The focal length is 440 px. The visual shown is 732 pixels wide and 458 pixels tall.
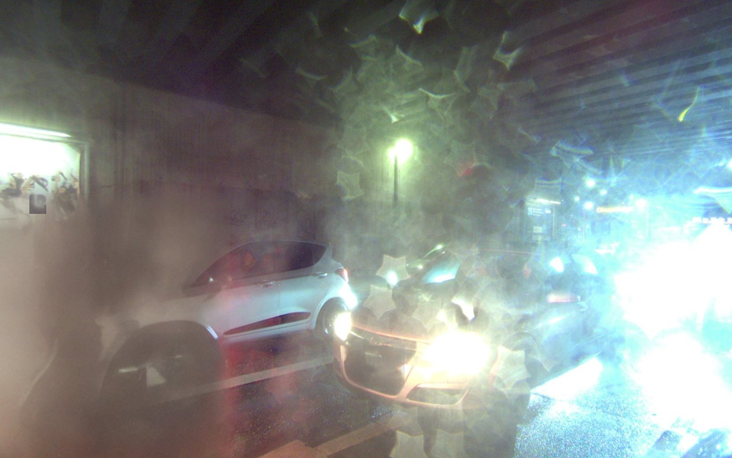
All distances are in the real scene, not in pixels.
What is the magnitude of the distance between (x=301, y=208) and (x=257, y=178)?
1.75m

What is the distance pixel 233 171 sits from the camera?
1196cm

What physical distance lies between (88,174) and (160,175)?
1610 millimetres

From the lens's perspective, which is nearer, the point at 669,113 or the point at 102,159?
the point at 102,159

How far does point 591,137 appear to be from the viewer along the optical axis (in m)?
18.0

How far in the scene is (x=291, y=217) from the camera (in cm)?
1336

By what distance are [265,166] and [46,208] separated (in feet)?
18.2

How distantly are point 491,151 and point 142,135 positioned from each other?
16.2 m

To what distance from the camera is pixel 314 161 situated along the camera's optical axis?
46.0 feet

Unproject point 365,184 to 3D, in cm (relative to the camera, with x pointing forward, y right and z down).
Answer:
(1562, -2, -151)

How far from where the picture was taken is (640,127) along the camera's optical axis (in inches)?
645

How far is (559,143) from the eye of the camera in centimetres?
1897

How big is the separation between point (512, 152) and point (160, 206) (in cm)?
1656

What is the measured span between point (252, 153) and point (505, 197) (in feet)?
47.8

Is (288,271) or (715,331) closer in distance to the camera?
(288,271)

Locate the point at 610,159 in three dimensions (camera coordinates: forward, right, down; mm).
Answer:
(23146, 12378, -3384)

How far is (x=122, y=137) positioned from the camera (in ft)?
32.9

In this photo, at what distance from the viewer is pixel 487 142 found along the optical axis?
18953 millimetres

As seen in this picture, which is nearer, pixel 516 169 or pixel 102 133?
pixel 102 133

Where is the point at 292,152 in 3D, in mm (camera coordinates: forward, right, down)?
(13370, -2252, -2226)

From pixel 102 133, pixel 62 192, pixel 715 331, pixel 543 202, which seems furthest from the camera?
pixel 543 202

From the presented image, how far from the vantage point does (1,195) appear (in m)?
8.31

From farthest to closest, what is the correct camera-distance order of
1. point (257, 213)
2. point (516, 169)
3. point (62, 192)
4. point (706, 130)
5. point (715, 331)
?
point (516, 169) → point (706, 130) → point (257, 213) → point (62, 192) → point (715, 331)
